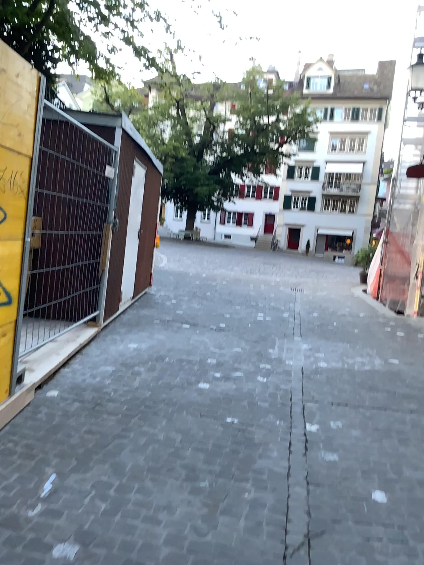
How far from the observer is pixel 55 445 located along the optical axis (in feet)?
8.76

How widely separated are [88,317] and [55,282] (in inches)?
41.1

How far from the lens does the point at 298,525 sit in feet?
7.28

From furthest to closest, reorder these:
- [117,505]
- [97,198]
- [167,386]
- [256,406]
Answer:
[97,198], [167,386], [256,406], [117,505]

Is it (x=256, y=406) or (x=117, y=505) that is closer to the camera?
(x=117, y=505)

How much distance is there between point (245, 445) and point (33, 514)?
1.35 m

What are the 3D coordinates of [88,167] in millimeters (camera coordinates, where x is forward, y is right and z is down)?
(4191, -1098, -971)

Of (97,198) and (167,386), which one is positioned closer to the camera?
(167,386)

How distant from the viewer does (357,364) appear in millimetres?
4820

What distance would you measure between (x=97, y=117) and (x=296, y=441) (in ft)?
10.8

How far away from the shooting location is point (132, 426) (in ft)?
10.1

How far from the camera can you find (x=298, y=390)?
4.05 m

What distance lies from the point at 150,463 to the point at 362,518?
3.73ft

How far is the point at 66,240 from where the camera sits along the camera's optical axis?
3912 mm

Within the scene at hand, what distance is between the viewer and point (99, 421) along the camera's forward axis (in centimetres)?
307

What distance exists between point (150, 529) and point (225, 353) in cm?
293

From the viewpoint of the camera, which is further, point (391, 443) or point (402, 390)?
point (402, 390)

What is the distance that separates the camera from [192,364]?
4520mm

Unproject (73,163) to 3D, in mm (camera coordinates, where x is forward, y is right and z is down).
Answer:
(3805, -1122, -917)

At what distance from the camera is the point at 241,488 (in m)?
2.48

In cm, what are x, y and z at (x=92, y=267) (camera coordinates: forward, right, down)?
(475, -120, -9)

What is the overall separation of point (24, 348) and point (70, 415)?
0.54 meters

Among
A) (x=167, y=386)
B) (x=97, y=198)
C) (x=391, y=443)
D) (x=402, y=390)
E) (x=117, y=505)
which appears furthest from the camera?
(x=97, y=198)
